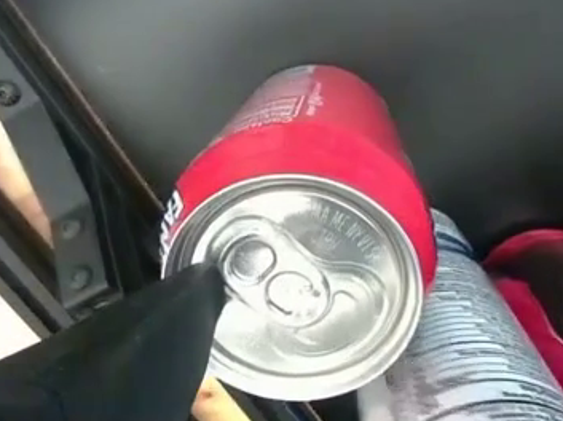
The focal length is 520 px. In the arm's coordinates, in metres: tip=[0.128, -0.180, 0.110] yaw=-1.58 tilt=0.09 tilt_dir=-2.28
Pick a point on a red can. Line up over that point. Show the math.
Red can: at (297, 263)
Spot straight below the gripper: (388, 286)
Offset right in the image ≈ -0.018 m
Offset up in the image ≈ 0.009 m
Image right, in the arm's axes = (cos(yaw), sin(yaw)) = (cos(-1.58), sin(-1.58)) = (-0.009, -1.000)
Image up, in the arm's axes = (-sin(yaw), cos(yaw)) = (1.000, -0.009)
Move = offset right × image right + offset up × image up = -0.018 × (-0.009, -1.000) + 0.009 × (1.000, -0.009) = (0.009, 0.018) m
Goal = tip + move = (0.128, -0.180) + (0.009, 0.018) = (0.137, -0.162) m
Length of the move = √(0.009² + 0.018²) = 0.02012 m
Lined up already (within 0.02 m)? 0.02012 ≥ 0.02, so no
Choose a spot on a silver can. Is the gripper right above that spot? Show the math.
Silver can: at (488, 381)
Spot straight below the gripper: (388, 286)
Offset right in the image ≈ 0.024 m
Offset up in the image ≈ -0.026 m
Image right, in the arm's axes = (cos(yaw), sin(yaw)) = (cos(-1.58), sin(-1.58)) = (-0.009, -1.000)
Image up, in the arm's axes = (-sin(yaw), cos(yaw)) = (1.000, -0.009)
Move = offset right × image right + offset up × image up = 0.024 × (-0.009, -1.000) + (-0.026) × (1.000, -0.009) = (-0.026, -0.024) m
Goal = tip + move = (0.128, -0.180) + (-0.026, -0.024) = (0.102, -0.204) m
Length of the move = √((-0.026)² + (-0.024)²) = 0.035 m
Lined up (within 0.02 m)? 0.035 ≥ 0.02, so no
